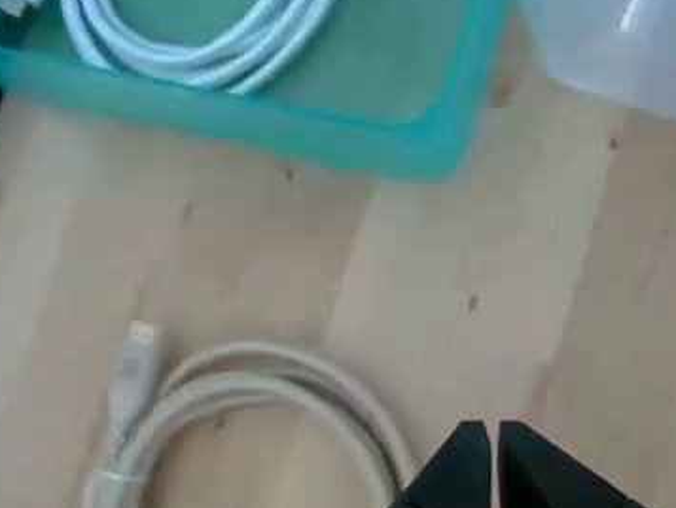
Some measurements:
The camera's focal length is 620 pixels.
<question>Give me the in-plane correction for aiming the gripper at the teal bin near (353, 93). Use cm. Leave out the unit. Use signs: + is right and up.</question>
<answer>-4.5, 6.3</answer>
<question>What forward distance along the tool axis separates the fingertips from the teal bin (cm)? Leave out the unit.</question>
<answer>19.2</answer>
